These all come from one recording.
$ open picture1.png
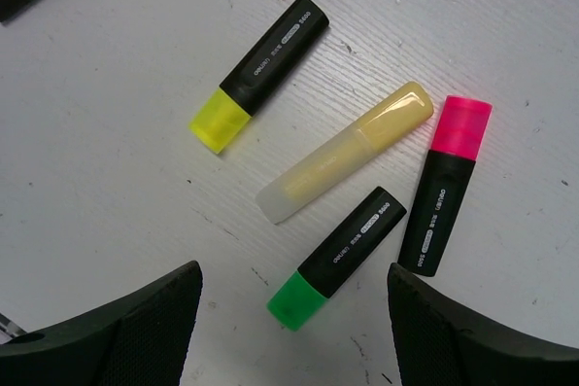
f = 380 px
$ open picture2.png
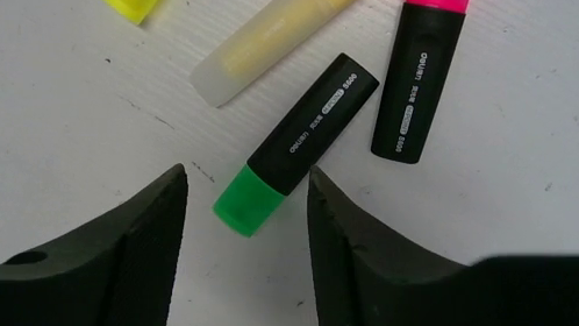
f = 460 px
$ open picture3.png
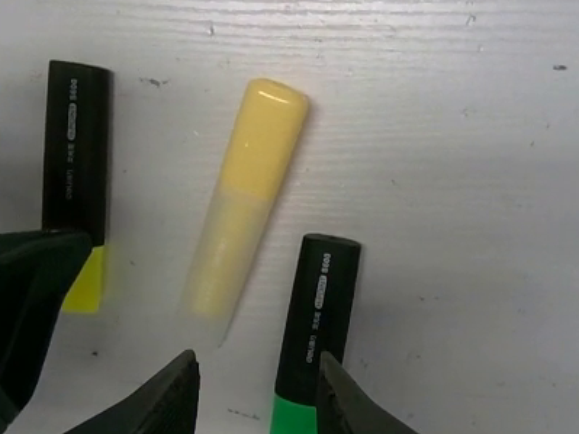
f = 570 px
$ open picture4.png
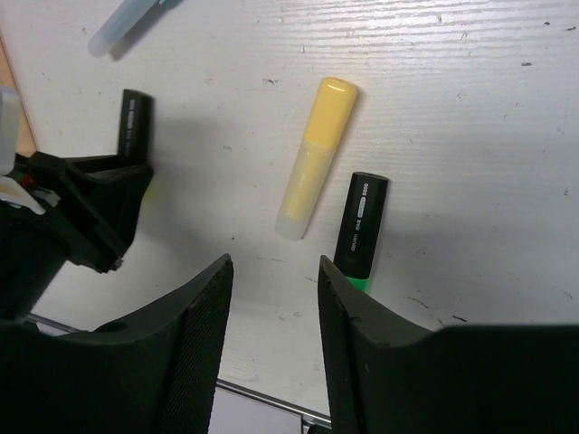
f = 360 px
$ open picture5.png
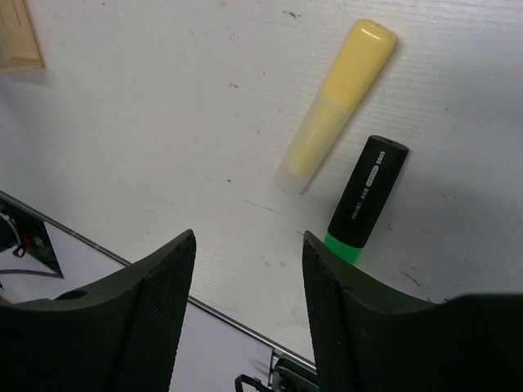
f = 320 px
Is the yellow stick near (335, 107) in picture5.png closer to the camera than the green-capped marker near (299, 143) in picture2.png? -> yes
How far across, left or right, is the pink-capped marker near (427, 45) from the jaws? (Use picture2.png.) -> 78 mm to the right
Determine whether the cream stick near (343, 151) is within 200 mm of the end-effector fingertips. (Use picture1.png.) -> yes
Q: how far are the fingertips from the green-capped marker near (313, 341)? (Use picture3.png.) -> 90 mm
